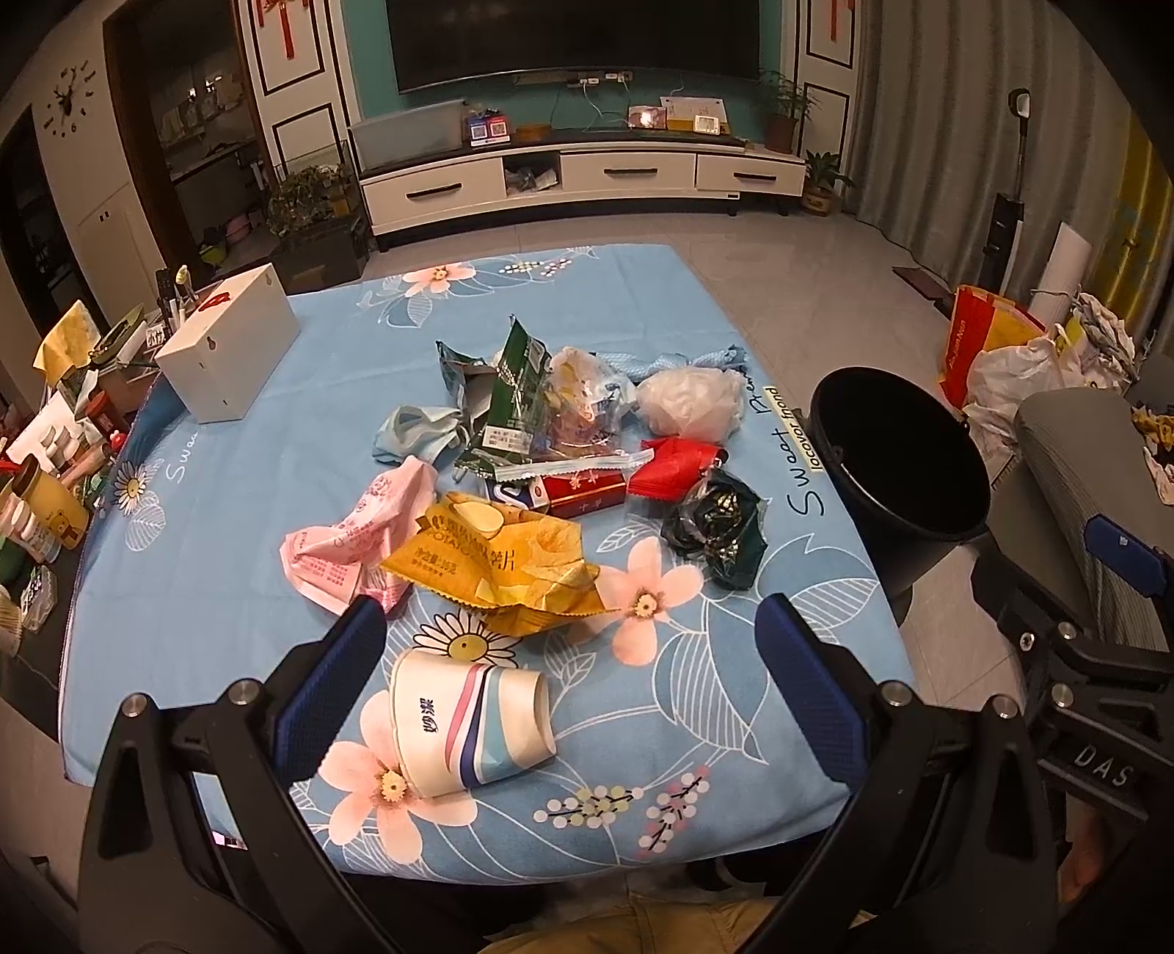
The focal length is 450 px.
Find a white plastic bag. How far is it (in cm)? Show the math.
Location: (690, 402)
Opposite edges: (637, 399), (743, 408)
Apparent size = √((743 - 637)² + (408 - 399)²) = 106 px
Real size ≈ 8.1 cm
Distance from the camera = focal length · real size / apparent size = 450 · 8.1 / 106 = 34.4 cm
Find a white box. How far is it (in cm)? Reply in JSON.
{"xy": [218, 362], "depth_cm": 38.1}
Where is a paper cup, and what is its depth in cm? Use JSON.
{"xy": [470, 723], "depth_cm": 20.4}
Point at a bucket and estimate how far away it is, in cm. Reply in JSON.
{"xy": [907, 472], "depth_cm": 43.9}
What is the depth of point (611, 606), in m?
0.282
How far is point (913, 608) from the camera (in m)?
0.632
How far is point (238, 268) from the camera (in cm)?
203.8
